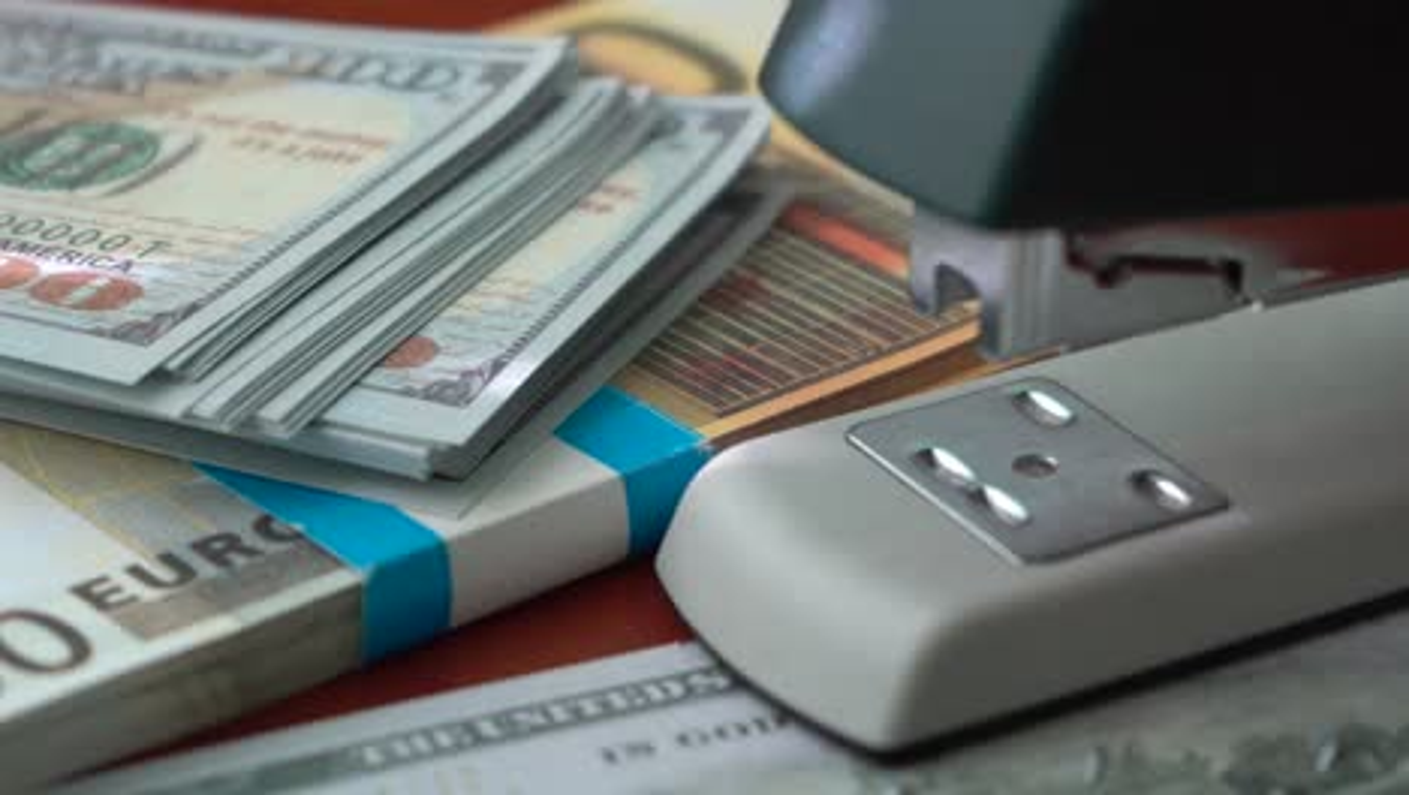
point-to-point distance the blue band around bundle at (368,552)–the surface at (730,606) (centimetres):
3.2
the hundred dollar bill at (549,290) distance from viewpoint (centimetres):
33.8
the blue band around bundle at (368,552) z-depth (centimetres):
30.2
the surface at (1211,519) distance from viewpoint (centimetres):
29.7
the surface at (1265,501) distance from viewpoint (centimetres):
29.8
